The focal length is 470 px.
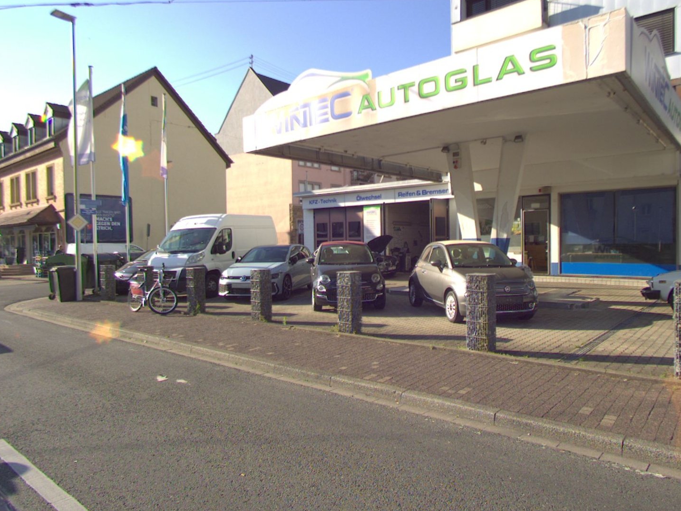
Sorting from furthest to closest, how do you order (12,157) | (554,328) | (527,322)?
1. (12,157)
2. (527,322)
3. (554,328)

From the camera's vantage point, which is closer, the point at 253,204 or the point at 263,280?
the point at 263,280

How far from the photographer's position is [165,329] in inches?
355

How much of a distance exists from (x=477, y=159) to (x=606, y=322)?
7.73 meters

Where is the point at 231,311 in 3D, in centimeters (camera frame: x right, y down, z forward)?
(-253, 126, 1116)

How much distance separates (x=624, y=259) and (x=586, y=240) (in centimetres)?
127

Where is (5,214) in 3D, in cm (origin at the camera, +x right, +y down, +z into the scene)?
(-2446, -294, 3540)

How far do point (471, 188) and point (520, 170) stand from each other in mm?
1310

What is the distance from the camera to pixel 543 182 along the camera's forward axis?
52.0 ft

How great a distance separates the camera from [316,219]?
81.9 feet

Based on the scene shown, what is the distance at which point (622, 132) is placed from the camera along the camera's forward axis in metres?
11.3

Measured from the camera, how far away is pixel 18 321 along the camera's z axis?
11505 millimetres

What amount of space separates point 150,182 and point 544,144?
1039 inches

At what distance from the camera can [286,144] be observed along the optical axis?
1031 centimetres

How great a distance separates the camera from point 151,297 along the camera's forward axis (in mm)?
11013

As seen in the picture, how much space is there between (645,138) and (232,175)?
130ft

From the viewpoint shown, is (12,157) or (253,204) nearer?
(12,157)

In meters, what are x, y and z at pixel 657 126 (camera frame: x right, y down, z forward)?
(7.42, -2.92, 10.81)

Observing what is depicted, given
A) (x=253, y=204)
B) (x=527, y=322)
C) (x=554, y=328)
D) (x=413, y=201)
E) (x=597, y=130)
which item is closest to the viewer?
(x=554, y=328)

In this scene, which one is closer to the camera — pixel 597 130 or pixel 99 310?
pixel 597 130

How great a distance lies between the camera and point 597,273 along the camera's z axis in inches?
608

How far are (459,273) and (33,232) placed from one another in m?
32.8

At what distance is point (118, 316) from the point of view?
36.1 feet
